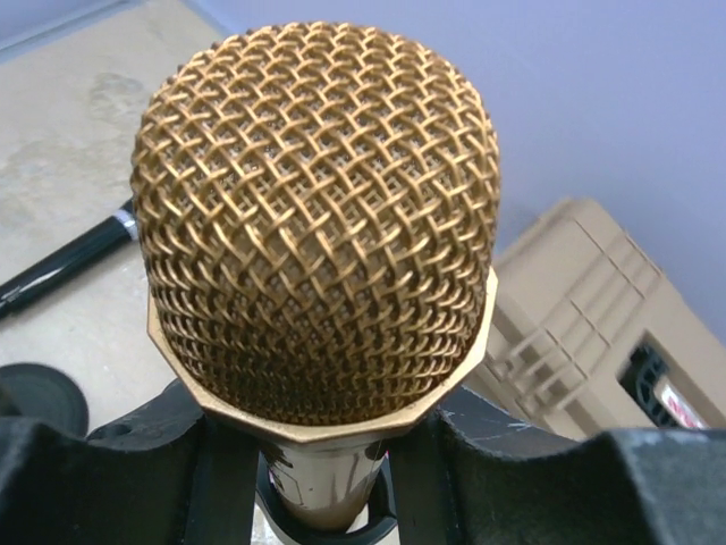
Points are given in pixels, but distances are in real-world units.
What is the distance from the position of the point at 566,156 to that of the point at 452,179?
1.994 feet

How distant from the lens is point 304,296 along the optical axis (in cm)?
6.0

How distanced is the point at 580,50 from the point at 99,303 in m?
0.563

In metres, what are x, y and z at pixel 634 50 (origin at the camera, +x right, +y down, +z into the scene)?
(0.270, -0.221, 0.511)

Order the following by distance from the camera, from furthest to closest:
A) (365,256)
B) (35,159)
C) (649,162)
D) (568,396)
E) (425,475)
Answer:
(649,162), (35,159), (568,396), (425,475), (365,256)

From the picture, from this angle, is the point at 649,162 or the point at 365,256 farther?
the point at 649,162

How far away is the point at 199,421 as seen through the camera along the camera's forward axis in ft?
0.256

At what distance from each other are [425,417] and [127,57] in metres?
0.702

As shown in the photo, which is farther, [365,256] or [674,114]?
[674,114]

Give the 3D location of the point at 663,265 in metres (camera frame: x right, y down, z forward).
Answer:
(0.371, -0.009, 0.635)

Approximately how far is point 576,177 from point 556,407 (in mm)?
327

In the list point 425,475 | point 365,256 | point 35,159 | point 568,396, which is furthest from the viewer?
point 35,159

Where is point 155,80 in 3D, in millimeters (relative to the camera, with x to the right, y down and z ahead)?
(-273, -253, 630)

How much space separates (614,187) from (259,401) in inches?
24.73

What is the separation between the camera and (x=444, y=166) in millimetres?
63

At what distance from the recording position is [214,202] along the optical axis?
0.059 m

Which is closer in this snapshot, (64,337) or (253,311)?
(253,311)

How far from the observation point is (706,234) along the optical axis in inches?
23.13

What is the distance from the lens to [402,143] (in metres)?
0.063

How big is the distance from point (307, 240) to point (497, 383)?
0.408 metres

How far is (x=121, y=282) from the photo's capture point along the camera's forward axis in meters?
0.498

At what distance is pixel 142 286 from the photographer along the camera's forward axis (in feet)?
1.648

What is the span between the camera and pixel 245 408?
0.250 feet
